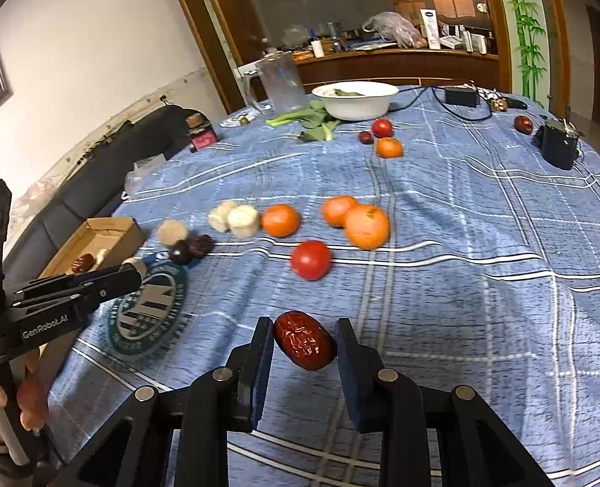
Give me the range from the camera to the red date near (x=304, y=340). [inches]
The depth is 4.2 inches.

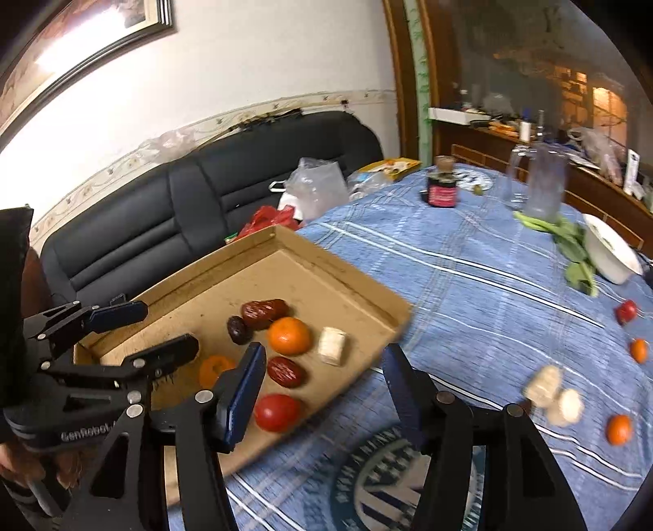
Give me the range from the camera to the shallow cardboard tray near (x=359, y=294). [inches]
The depth is 9.4 inches.

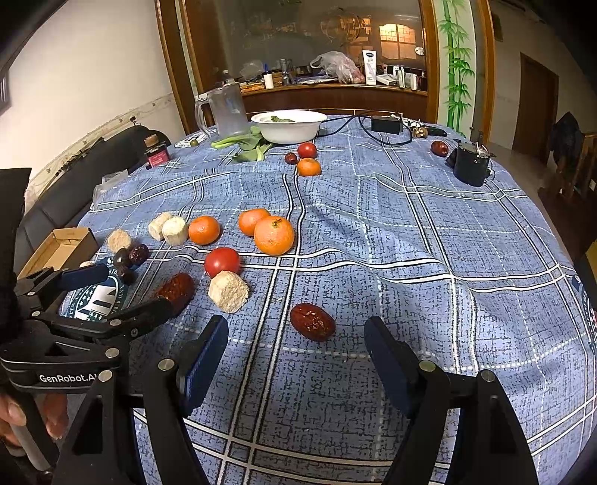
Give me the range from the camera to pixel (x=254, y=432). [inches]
The depth is 4.2 inches.

